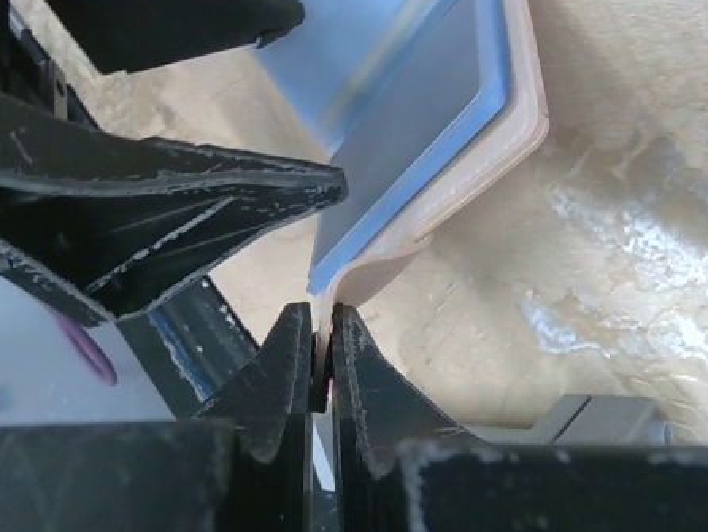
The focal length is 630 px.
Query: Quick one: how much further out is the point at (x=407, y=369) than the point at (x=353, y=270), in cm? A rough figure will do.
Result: Around 11 cm.
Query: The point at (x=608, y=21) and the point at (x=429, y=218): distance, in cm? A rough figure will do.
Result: Around 8 cm.
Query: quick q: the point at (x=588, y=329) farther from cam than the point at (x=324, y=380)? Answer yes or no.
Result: Yes.
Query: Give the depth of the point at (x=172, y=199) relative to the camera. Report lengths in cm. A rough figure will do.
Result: Around 16 cm.
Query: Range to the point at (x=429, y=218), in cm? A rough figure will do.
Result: Around 15 cm.
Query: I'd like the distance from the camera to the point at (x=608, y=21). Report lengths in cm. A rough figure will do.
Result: Around 17 cm.
